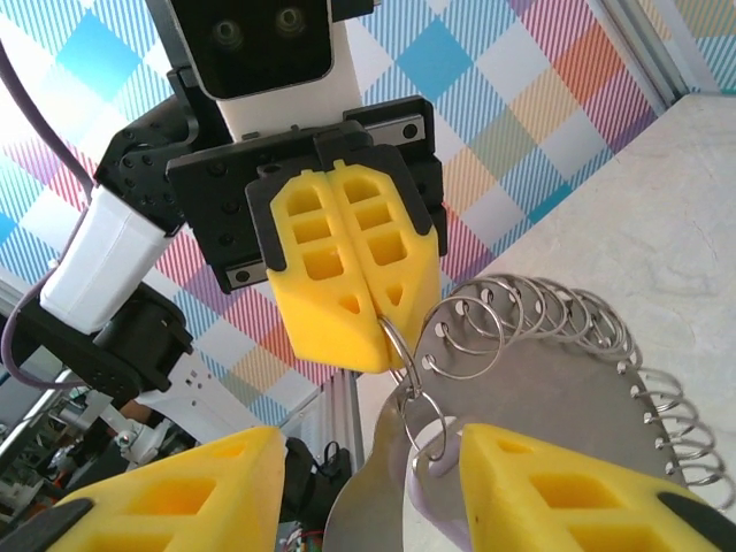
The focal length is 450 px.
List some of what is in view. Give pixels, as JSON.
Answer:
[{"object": "key", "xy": [428, 508]}]

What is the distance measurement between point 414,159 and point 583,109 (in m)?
0.685

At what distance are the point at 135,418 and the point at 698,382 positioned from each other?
1494 mm

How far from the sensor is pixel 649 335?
1.513 feet

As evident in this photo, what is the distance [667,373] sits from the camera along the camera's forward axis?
421 millimetres

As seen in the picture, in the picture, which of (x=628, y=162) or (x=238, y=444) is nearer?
(x=238, y=444)

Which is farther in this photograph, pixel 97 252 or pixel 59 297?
pixel 59 297

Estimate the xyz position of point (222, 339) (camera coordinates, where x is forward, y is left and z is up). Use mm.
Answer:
(858, 266, -118)

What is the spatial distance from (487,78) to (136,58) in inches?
20.76

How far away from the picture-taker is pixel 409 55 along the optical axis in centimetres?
68.0

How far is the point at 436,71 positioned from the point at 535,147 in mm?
211

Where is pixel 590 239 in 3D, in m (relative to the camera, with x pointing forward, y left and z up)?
(0.620, -0.315, 0.052)

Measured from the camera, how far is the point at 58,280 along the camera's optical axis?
14.13 inches

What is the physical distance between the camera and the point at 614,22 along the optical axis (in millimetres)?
675

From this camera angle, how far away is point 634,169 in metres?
0.648

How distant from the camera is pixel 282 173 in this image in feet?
0.490

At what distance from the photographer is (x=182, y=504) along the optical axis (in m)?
0.073

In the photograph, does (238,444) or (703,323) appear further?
(703,323)
